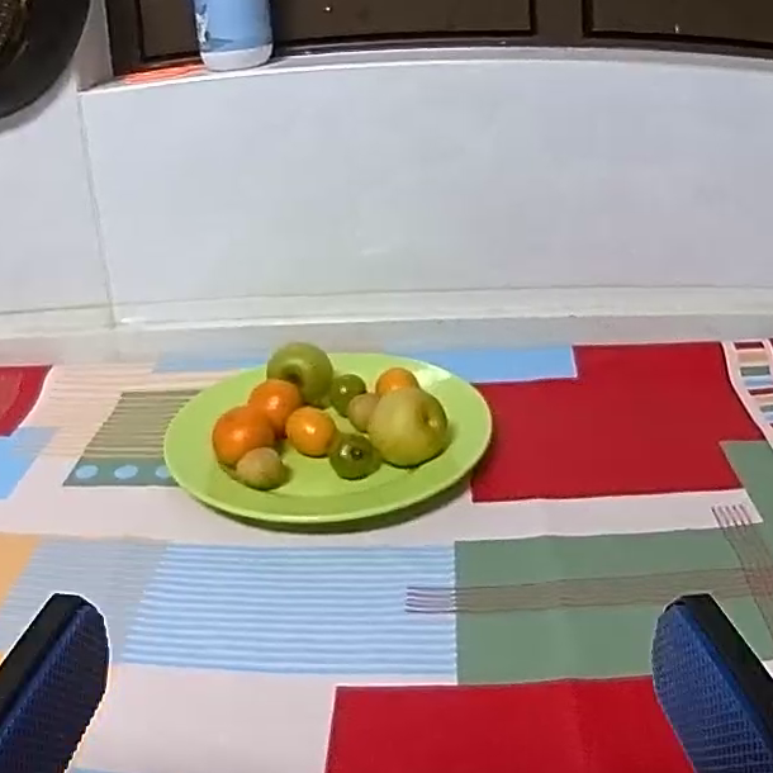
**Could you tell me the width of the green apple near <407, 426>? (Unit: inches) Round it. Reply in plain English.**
2 in or so.

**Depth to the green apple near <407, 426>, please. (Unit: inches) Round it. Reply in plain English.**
Close to 19 in.

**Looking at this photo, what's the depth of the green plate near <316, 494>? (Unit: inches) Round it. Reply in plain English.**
It's about 19 in away.

